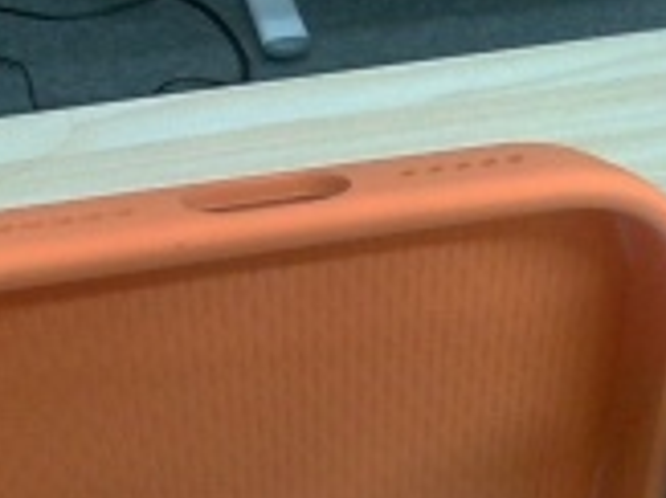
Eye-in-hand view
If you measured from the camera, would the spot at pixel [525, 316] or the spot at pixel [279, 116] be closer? spot at pixel [525, 316]
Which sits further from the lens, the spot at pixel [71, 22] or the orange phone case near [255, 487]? spot at pixel [71, 22]
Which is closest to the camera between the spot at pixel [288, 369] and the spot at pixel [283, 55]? spot at pixel [288, 369]
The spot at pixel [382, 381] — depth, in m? 0.080
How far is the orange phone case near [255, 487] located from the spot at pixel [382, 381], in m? 0.015
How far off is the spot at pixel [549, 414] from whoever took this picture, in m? 0.086
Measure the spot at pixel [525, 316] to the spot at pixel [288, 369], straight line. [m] 0.021
